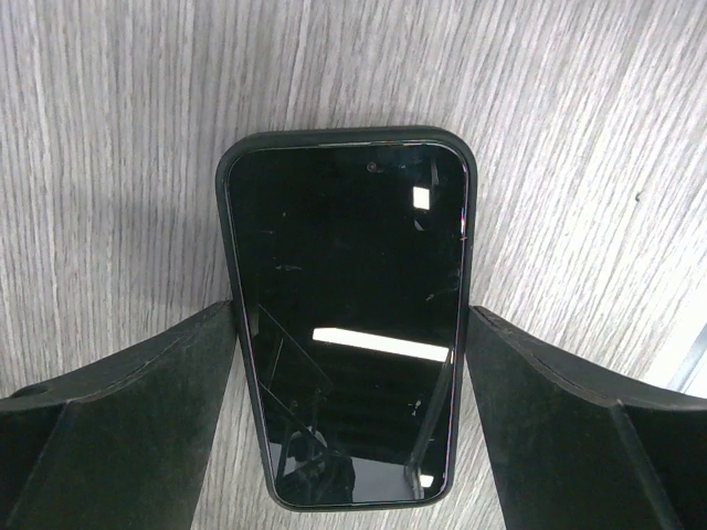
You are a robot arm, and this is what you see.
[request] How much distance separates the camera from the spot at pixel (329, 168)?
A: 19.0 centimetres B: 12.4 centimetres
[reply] B
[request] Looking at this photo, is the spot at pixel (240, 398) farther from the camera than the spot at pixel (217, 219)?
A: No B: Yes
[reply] B
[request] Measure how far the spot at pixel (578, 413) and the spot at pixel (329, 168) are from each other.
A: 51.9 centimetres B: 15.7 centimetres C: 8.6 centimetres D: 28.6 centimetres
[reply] C
